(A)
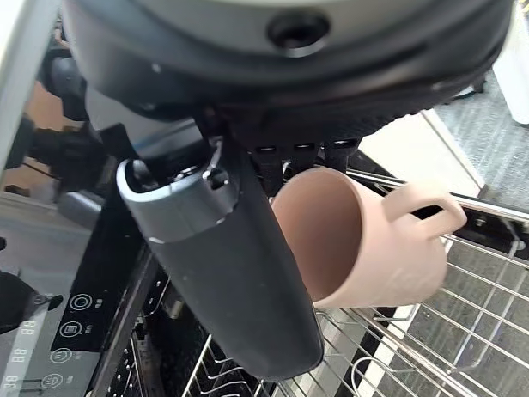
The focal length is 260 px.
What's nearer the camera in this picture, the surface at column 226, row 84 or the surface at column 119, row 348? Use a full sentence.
Between the surface at column 226, row 84 and the surface at column 119, row 348, the lens is nearest to the surface at column 226, row 84.
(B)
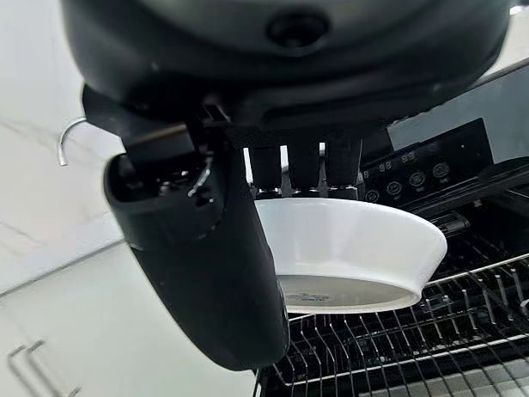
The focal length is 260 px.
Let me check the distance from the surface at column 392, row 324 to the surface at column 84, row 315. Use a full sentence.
The estimated distance from the surface at column 84, row 315 to the surface at column 392, row 324 is 18.0 inches.
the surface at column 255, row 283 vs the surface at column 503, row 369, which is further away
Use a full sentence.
In terms of distance to the camera, between the surface at column 255, row 283 and the surface at column 503, row 369 the larger belongs to the surface at column 503, row 369.
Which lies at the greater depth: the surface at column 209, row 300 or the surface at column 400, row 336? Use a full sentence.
Given the surface at column 209, row 300 and the surface at column 400, row 336, the farther one from the lens is the surface at column 400, row 336.
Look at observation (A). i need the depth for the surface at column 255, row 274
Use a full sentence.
The depth of the surface at column 255, row 274 is 2.6 inches.
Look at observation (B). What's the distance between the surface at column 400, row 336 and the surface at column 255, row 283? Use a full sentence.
Taking depth into account, the surface at column 400, row 336 and the surface at column 255, row 283 are 13.5 inches apart.
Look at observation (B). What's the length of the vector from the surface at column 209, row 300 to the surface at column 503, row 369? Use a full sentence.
The vector from the surface at column 209, row 300 to the surface at column 503, row 369 has a length of 16.3 inches.
